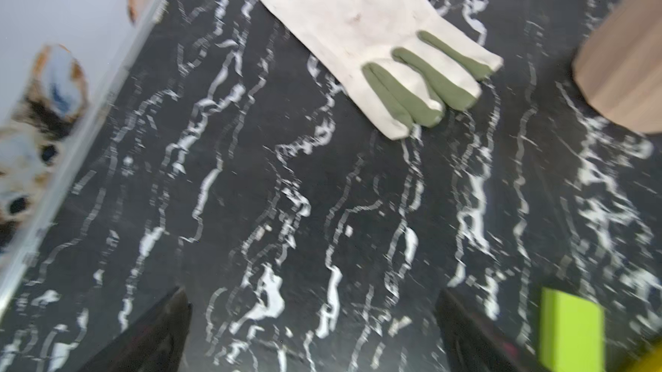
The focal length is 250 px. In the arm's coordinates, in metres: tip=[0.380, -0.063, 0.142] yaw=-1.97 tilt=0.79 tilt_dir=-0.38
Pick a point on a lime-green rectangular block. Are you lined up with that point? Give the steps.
Lime-green rectangular block: pixel (571, 333)
Where the gripper would land if lowered straight down: (321, 272)
Offset right in the image ≈ 0.182 m
Offset up in the image ≈ -0.038 m
Image right, in the arm's axes = (cos(yaw), sin(yaw)) = (cos(-1.97), sin(-1.97)) = (-0.389, -0.921)
Image up, in the arm's axes = (-sin(yaw), cos(yaw)) = (0.921, -0.389)
Move = offset right × image right + offset up × image up = 0.182 × (-0.389, -0.921) + (-0.038) × (0.921, -0.389) = (-0.106, -0.153) m
Target = tip + move = (0.380, -0.063) + (-0.106, -0.153) = (0.274, -0.216) m
Distance to move = √((-0.106)² + (-0.153)²) = 0.186 m
Lined up (within 0.02 m)? 0.186 ≥ 0.02, so no
